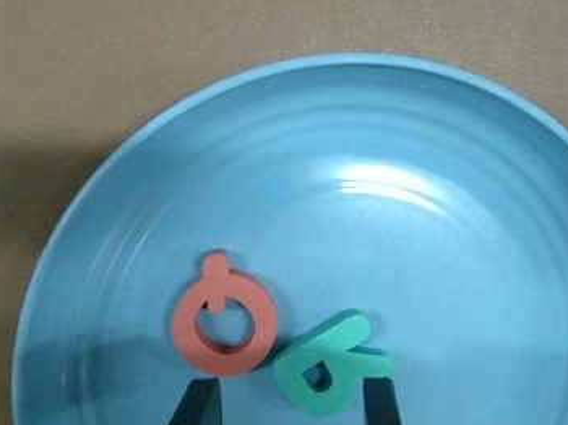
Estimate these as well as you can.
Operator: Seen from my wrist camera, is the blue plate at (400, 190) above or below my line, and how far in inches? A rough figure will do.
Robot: up: 2 in
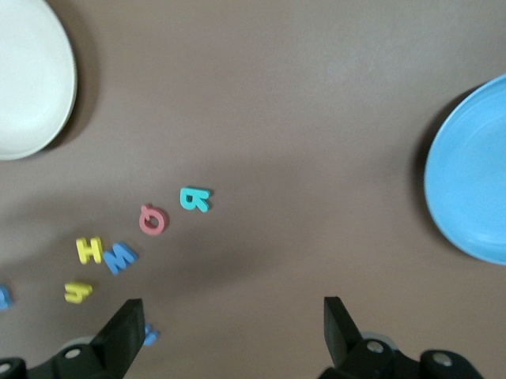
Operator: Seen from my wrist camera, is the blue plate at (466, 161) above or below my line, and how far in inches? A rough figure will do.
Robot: up: 3 in
